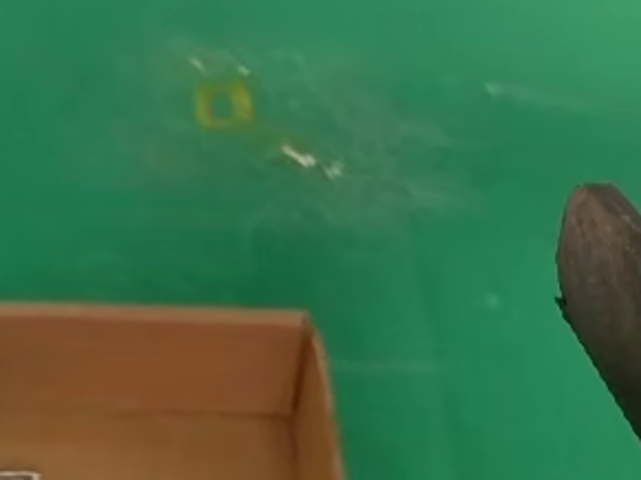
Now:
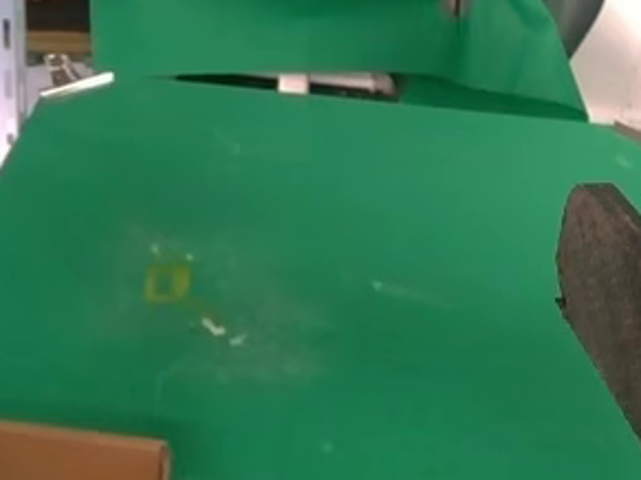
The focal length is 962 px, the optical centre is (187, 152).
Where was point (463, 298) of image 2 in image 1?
[606, 98]
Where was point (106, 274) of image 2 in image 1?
[141, 97]
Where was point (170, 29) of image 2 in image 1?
out of view
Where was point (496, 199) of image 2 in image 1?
out of view
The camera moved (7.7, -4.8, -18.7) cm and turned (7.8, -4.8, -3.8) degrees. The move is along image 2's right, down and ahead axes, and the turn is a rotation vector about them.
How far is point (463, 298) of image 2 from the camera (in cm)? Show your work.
In image 1: (606, 98)
Lens distortion: small
Corrected for the turn = (606, 98) rotated by (-7.8, 4.8, 3.8) degrees = (706, 262)
Parallax in x = 706 - 463 = 243 px
Pixels from centre = 706 - 187 = 519 px
Depth = (focal length · move right - pixels from centre · move ahead) / parallax = (962 · 7.7 - 519 · (-18.7)) / 243 = (7407.4 - (-9705.3)) / 243 = 17112.7 / 243 = 70.4 cm
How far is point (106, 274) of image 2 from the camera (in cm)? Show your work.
In image 1: (141, 97)
Lens distortion: small
Corrected for the turn = (141, 97) rotated by (-7.8, 4.8, 3.8) degrees = (221, 228)
Parallax in x = 221 - 106 = 115 px
Pixels from centre = 221 - 187 = 34 px
Depth = (focal length · move right - pixels from centre · move ahead) / parallax = (962 · 7.7 - 34 · (-18.7)) / 115 = (7407.4 - (-635.8)) / 115 = 8043.2 / 115 = 69.9 cm
